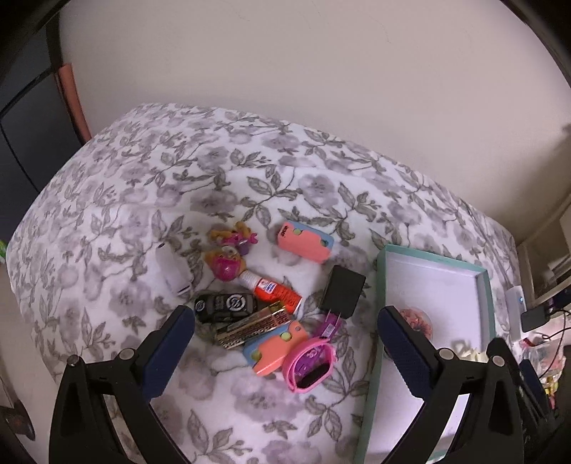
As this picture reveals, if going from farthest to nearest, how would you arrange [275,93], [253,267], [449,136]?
[275,93]
[449,136]
[253,267]

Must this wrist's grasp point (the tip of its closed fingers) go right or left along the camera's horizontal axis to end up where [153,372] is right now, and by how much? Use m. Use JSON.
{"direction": "left", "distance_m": 0.050}

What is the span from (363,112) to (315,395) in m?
0.504

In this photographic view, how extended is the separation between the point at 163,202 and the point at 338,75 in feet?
1.368

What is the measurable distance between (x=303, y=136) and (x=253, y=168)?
0.154 meters

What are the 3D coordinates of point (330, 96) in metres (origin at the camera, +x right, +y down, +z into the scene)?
(0.098, -0.321, 0.386)

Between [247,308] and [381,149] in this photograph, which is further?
[381,149]

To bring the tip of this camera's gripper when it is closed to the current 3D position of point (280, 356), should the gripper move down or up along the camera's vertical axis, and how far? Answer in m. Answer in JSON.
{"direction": "down", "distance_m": 0.078}

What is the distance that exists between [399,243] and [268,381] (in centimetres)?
26.6

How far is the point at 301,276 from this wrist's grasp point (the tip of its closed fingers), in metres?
0.143

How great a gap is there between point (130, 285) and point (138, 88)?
75.8 cm

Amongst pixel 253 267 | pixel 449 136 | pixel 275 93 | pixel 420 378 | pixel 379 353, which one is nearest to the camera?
pixel 420 378

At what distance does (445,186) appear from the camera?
40.7 centimetres

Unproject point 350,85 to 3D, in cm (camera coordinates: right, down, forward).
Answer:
(13.5, -33.0, 35.0)

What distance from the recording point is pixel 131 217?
0.287 m

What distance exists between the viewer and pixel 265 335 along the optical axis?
8.52 inches

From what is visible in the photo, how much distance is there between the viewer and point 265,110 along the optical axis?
0.470 meters

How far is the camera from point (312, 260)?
28.4 cm

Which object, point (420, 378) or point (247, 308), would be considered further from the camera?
point (247, 308)

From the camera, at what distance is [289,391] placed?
20.2 cm

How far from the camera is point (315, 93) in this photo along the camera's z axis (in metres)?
0.393

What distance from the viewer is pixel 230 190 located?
1.103ft

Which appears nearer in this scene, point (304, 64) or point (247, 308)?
point (247, 308)

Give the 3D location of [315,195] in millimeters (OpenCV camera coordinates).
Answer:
(49, -79, 342)

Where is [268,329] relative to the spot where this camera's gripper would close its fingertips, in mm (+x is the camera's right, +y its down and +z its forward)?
(-16, 54, 88)

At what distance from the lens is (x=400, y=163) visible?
41.6 cm

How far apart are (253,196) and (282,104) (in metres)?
0.283
